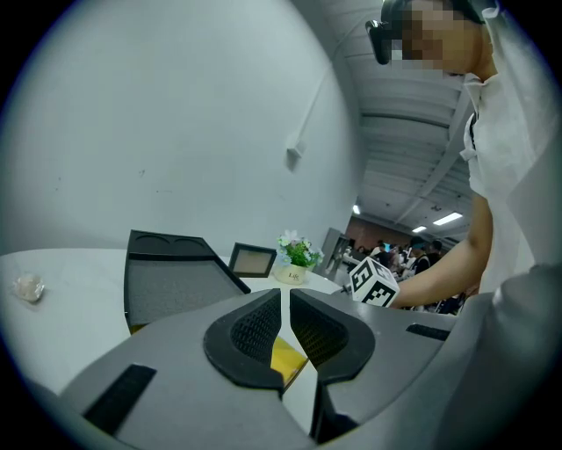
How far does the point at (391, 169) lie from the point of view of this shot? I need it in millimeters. Around 2079 millimeters.
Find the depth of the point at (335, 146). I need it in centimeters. Around 97.2 centimeters.
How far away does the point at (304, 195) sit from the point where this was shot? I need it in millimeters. Around 855 millimeters.
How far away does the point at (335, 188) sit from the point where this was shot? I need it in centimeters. Around 122.9 centimeters.
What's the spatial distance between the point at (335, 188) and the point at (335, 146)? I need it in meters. Around 0.399 meters.
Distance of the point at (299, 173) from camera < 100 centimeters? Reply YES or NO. YES.
